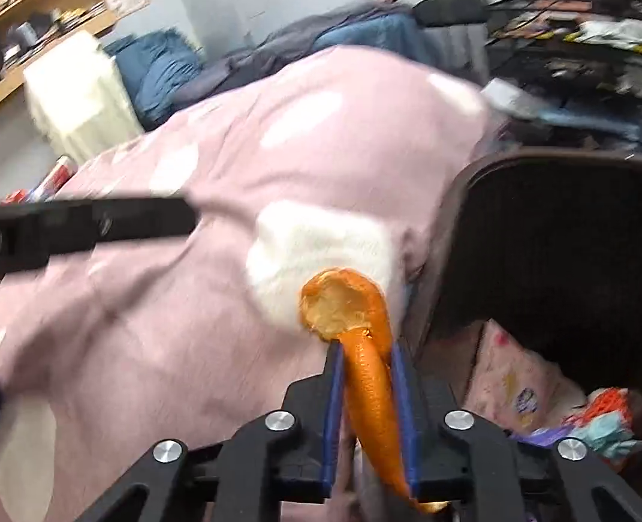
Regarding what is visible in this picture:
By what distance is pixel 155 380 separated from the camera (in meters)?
0.130

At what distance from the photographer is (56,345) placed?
15.5 centimetres

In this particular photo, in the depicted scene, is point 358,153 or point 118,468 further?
point 358,153

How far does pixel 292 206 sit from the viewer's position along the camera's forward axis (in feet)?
0.578

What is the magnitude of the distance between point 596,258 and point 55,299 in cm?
43.4

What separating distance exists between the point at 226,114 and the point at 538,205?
365 mm

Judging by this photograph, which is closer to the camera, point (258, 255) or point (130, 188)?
point (258, 255)

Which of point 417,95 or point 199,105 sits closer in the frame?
point 417,95

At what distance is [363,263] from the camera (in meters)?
0.169

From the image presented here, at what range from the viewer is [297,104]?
0.314 meters

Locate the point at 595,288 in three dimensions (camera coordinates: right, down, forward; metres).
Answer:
(0.265, 0.027, 0.287)

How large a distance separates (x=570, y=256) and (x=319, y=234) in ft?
0.845

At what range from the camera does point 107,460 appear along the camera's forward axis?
111 millimetres

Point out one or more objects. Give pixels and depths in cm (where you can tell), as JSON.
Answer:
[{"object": "pink snack wrapper", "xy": [511, 376], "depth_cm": 32.6}, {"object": "pink polka-dot blanket", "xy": [169, 292], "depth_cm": 15.8}, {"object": "orange foam net", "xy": [610, 403]}]

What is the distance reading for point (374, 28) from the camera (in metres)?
1.027

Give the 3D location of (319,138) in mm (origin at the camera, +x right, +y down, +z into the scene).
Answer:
(-2, -83, 243)

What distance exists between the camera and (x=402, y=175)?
242 mm

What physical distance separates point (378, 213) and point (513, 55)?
57.8 cm
